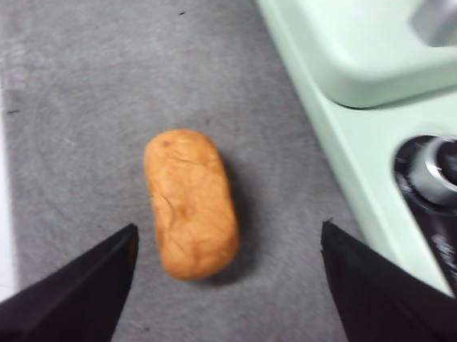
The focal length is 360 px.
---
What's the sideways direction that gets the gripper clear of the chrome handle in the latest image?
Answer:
left
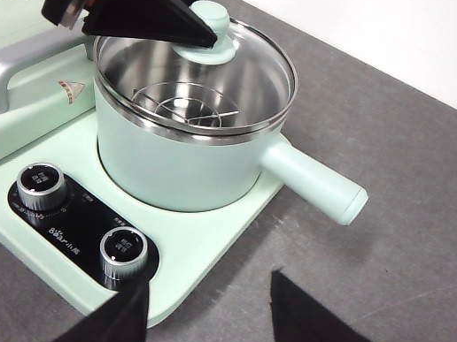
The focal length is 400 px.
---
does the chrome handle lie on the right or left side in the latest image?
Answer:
left
